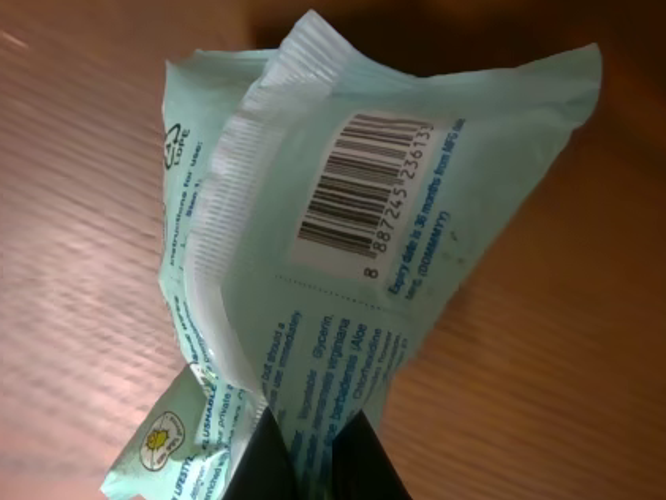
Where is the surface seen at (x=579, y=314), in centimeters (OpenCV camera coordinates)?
(8.4, 2.2, 17.9)

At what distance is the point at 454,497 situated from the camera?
0.644 ft

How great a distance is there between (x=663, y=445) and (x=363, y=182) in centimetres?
18.4

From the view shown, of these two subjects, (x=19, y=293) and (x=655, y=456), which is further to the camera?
(x=655, y=456)

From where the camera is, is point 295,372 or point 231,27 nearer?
point 295,372

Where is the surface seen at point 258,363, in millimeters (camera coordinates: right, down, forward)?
(-12, 18, 82)

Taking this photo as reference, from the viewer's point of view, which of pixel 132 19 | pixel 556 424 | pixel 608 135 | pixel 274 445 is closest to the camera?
pixel 274 445

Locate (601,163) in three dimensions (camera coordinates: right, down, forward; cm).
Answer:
(8.4, -2.7, 16.5)

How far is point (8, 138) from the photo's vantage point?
0.146 metres

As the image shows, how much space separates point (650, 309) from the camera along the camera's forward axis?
181mm

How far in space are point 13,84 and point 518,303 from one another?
0.560 feet

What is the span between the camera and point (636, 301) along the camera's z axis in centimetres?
18.0

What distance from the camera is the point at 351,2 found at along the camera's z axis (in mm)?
145

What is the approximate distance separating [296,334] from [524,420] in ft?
0.457

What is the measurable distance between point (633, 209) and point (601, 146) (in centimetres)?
2.4

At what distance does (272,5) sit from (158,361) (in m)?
0.117

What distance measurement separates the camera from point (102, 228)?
0.156 m

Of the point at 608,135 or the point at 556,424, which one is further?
the point at 556,424

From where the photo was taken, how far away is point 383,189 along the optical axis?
0.086m

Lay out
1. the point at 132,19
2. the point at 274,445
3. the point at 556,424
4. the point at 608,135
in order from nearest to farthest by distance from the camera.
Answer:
the point at 274,445
the point at 132,19
the point at 608,135
the point at 556,424

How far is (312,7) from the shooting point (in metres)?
0.144

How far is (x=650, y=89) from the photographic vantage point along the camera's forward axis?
0.525 feet
